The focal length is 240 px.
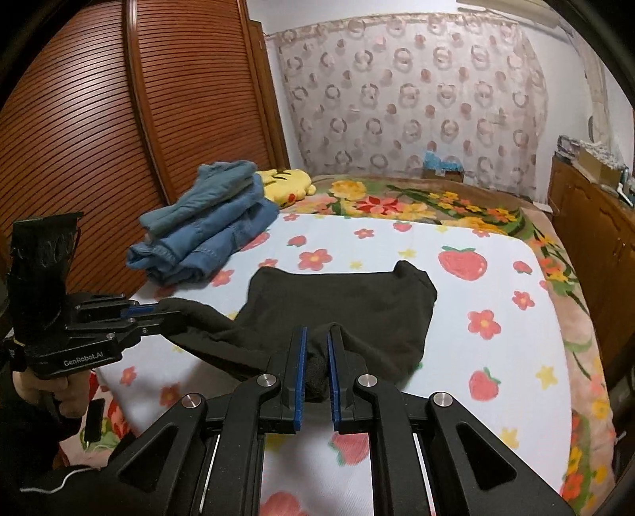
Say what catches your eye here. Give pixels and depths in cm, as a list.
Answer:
- patterned curtain [397,99]: 149.6 cm

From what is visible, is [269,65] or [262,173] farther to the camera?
[269,65]

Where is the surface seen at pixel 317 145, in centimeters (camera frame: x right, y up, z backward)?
(1.9, 113.6, -204.5)

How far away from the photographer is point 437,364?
204mm

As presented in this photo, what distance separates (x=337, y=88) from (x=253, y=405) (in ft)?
7.19

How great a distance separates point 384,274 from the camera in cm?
30.7

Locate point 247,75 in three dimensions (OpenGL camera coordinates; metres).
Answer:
(-0.350, 1.008, -0.940)

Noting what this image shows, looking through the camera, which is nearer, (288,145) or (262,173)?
(262,173)

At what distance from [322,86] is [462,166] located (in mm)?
1321

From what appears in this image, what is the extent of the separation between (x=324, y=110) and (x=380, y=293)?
206.4 centimetres

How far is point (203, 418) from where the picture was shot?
6.0cm

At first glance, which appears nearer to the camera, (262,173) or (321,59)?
(262,173)

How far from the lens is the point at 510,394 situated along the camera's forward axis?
0.16 metres

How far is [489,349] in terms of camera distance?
199 mm

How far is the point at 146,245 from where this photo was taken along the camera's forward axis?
1.157 ft

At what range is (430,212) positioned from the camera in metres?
1.00

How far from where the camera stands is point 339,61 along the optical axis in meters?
1.45

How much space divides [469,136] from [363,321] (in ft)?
6.35
